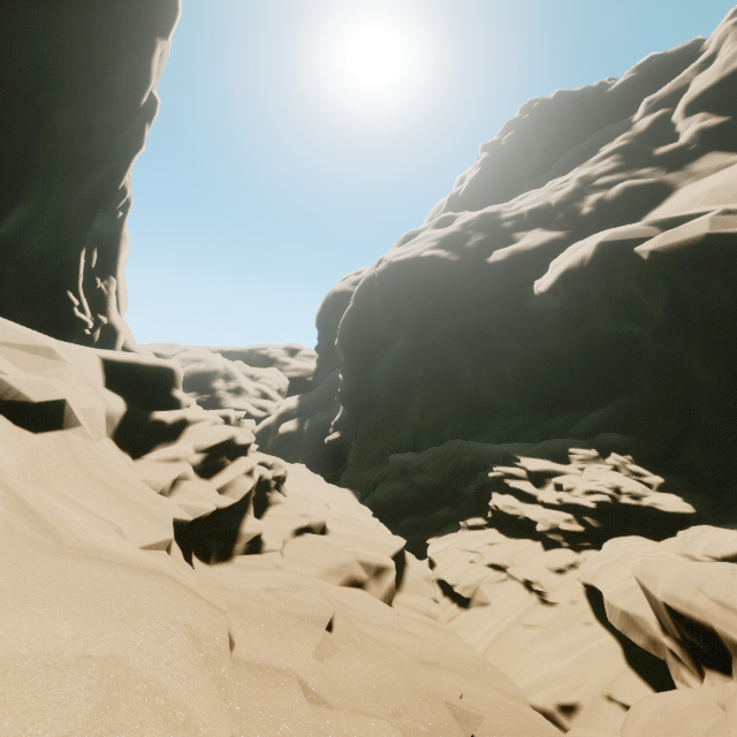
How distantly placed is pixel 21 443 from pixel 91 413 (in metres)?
1.99

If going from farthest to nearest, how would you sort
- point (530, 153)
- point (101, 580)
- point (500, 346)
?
point (530, 153) > point (500, 346) > point (101, 580)

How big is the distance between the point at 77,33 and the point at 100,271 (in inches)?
464

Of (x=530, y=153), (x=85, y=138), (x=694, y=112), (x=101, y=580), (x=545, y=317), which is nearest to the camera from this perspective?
(x=101, y=580)

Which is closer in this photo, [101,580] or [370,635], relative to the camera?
[101,580]

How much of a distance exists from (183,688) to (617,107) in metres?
69.6

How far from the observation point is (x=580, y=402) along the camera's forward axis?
2356cm

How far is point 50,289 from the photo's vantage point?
1670 cm

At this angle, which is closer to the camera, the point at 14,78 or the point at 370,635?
the point at 370,635

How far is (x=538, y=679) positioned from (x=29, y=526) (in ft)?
38.8

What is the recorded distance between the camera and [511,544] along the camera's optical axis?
1504 centimetres

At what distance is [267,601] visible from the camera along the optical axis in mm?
4840

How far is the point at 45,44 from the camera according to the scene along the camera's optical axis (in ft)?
35.9

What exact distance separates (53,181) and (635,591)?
902 inches

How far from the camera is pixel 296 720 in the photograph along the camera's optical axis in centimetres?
213

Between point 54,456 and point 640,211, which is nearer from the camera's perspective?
point 54,456

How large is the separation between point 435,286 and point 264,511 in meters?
32.6

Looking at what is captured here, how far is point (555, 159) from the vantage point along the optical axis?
54.8 metres

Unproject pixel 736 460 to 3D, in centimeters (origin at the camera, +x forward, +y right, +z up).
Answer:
(1484, 1482, -369)

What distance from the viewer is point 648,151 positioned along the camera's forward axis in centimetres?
3400

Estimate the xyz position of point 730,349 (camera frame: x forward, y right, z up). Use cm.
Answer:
(1575, 1548, 81)

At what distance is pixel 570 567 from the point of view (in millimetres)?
12852

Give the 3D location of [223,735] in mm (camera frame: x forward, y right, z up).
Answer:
(1471, -577, -1464)
